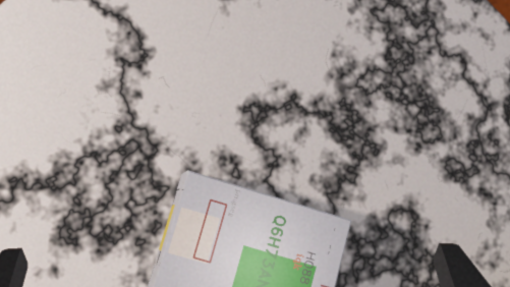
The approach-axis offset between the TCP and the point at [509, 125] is 22 cm.
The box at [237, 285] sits 31 cm from the camera.
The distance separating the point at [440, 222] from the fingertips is 29 cm.
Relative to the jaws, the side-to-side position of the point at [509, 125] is 18 cm to the right.
